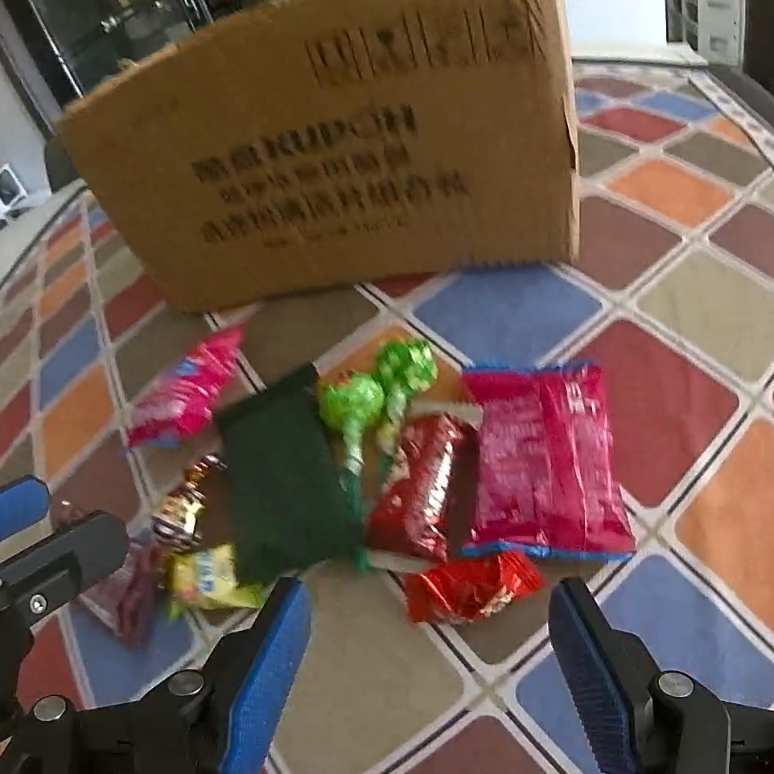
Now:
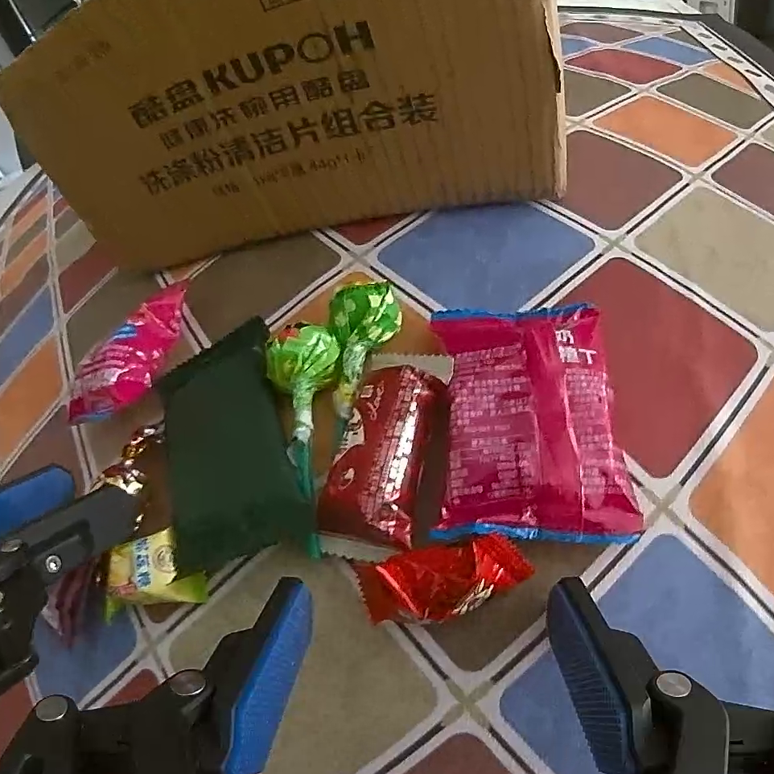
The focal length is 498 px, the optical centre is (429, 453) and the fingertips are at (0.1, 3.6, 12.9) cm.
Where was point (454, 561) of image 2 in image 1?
[482, 572]
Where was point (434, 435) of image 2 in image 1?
[465, 471]
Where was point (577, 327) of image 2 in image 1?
[584, 382]
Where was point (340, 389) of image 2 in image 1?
[384, 428]
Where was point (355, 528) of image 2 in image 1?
[400, 545]
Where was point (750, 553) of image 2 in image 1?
[727, 571]
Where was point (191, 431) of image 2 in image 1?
[249, 460]
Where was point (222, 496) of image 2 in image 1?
[278, 517]
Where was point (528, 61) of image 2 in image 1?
[548, 147]
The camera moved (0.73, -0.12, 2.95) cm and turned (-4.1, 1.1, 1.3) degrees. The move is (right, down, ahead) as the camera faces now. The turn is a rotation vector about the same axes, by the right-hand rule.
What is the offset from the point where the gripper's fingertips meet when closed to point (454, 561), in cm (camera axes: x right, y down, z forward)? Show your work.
Same point in image 1: (482, 572)
Lens distortion: small
With the camera's turn undone = (482, 572) rotated by (4.1, -1.1, -1.3) degrees = (474, 534)
Shift in y = 534 - 561 = -27 px
Pixels from centre = 534 - 453 = 81 px
Depth = (focal length * move down - pixels from centre * move ahead) / shift = (498 * (-0.12) - 81 * 2.95) / (-27) = (-59.76 - 238.95) / (-27) = -298.71 / (-27) = 11.1 cm
Right of the camera = (x - centre x) * depth / focal length = (454 - 429) * 11.1 / 498 = 0.6 cm
Down from the camera = (y - centre y) * depth / focal length = (561 - 453) * 11.1 / 498 = 2.4 cm
Offset = (right, down, depth) - fingertips = (0.6, 2.4, 11.1) - (0.1, 3.6, 12.9) = (0.5, -1.2, -1.8) cm
If I closed now, would that point be between the fingertips? maybe
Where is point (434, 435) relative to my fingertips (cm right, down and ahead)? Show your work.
Same point in image 1: (465, 471)
Lens distortion: small
With the camera's turn undone = (465, 471) rotated by (4.1, -1.1, -1.3) degrees = (455, 435)
Shift in x = 455 - 434 = 21 px
Pixels from centre = 455 - 429 = 26 px
Depth = (focal length * move right - pixels from centre * move ahead) / shift = (498 * 0.73 - 26 * 2.95) / 21 = (363.54 - 76.7) / 21 = 286.84 / 21 = 13.7 cm
Right of the camera = (x - centre x) * depth / focal length = (434 - 429) * 13.7 / 498 = 0.1 cm
Down from the camera = (y - centre y) * depth / focal length = (435 - 453) * 13.7 / 498 = -0.5 cm
Offset = (right, down, depth) - fingertips = (0.1, -0.5, 13.7) - (0.1, 3.6, 12.9) = (0.0, -4.1, 0.8) cm
If I closed now, would that point be between the fingertips? no
